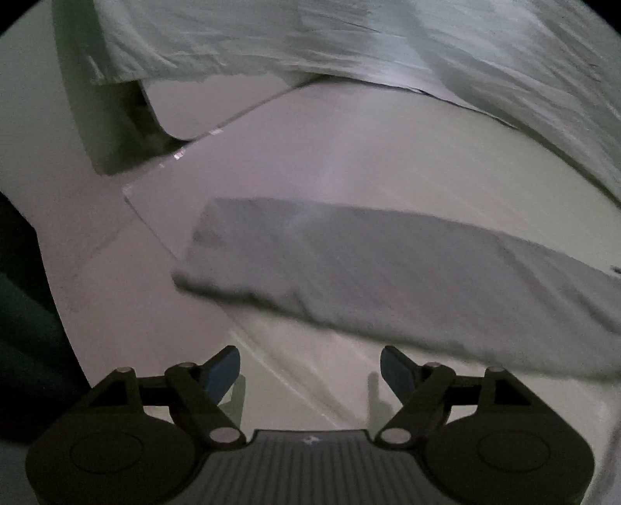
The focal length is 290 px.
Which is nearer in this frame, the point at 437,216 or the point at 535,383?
the point at 535,383

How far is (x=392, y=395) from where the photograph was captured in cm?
16.5

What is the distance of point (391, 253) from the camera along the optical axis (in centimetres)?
21.5

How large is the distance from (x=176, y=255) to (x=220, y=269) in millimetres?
45

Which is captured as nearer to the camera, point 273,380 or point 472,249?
point 273,380

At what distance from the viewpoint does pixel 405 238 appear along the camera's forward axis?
0.221m

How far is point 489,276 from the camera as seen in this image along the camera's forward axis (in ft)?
0.664

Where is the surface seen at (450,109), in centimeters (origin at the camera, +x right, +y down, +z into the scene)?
(21.0, -25.5, 33.6)

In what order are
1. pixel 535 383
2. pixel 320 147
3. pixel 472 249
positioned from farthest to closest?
pixel 320 147, pixel 472 249, pixel 535 383

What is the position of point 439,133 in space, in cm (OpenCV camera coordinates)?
(16.3, -18.3, 29.9)

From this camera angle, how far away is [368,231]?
0.225m

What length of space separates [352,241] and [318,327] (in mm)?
75

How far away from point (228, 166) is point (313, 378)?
0.219m

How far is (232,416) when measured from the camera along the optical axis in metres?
0.161

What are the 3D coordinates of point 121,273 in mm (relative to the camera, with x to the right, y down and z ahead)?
(-163, -6, 212)

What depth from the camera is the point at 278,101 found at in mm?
339

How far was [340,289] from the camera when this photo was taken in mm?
200

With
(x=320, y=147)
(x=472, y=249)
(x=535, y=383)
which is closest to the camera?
(x=535, y=383)

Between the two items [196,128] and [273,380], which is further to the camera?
[196,128]

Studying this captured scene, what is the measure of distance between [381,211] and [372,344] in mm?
115

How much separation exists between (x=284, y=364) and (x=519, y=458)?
0.150 m

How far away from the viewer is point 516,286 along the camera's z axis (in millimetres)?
197

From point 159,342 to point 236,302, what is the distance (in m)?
0.065
